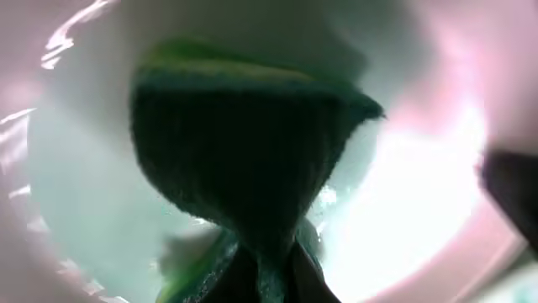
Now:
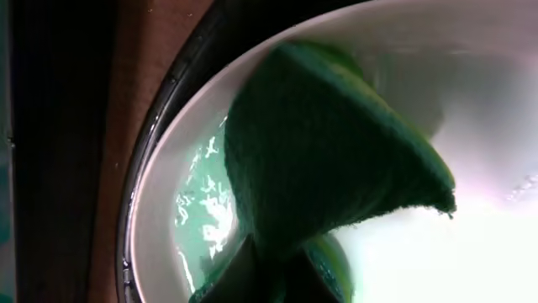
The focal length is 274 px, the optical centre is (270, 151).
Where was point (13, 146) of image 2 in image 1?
out of view
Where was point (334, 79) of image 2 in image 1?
moved
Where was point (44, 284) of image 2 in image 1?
out of view
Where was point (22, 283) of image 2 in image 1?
out of view
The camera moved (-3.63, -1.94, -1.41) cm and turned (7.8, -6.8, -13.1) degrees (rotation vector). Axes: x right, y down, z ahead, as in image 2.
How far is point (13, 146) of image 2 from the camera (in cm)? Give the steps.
In image 1: out of view, so can't triangulate
Depth by eye ~ 8.5 cm
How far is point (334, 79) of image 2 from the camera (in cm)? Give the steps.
In image 1: it moved, so can't triangulate
Depth by eye ~ 7.9 cm
